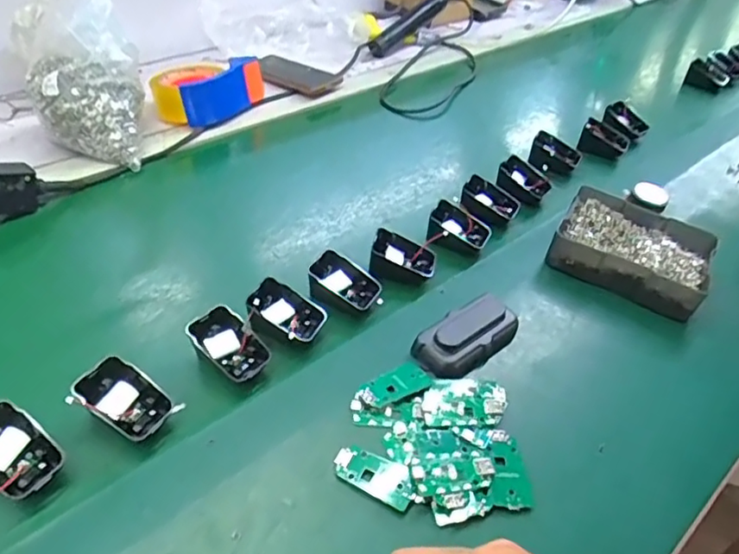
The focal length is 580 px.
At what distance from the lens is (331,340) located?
0.552 metres

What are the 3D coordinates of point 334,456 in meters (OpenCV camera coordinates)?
(-0.027, 0.139, 0.448)

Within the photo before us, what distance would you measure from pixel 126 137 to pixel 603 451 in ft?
2.112

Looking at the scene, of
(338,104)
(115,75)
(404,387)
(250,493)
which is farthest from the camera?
(338,104)

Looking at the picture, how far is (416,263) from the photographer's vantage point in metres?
0.620

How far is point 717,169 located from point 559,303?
16.47 inches

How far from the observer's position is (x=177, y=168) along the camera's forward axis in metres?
0.838

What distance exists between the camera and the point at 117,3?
1569mm

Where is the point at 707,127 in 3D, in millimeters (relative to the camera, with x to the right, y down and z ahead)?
(557, -247, 949)

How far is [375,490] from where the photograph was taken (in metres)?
0.433

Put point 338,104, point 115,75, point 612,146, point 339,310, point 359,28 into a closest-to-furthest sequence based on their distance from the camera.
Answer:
point 339,310 → point 115,75 → point 612,146 → point 338,104 → point 359,28

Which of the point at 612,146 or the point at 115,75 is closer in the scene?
the point at 115,75

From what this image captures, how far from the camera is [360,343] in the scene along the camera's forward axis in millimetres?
551

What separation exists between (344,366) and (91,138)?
44.1cm

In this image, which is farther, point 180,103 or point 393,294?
point 180,103

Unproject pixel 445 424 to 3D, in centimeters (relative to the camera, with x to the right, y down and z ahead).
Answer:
(6.1, 12.0, 47.0)

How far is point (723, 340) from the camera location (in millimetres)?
618

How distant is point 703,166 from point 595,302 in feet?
1.199

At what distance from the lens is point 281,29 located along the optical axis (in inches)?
40.38

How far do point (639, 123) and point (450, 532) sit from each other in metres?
0.747

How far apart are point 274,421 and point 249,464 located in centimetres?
4.3

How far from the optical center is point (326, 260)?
1.926 feet

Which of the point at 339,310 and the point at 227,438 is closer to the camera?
the point at 227,438
